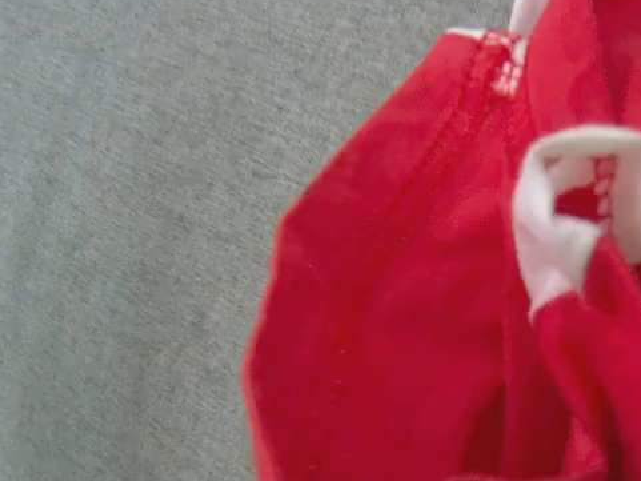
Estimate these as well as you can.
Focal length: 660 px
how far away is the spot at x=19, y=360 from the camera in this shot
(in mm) 224 mm
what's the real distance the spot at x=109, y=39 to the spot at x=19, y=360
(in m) 0.101 m
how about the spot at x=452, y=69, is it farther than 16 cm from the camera Nope
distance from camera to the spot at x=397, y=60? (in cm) 16.1 cm
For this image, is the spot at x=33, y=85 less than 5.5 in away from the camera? Nope
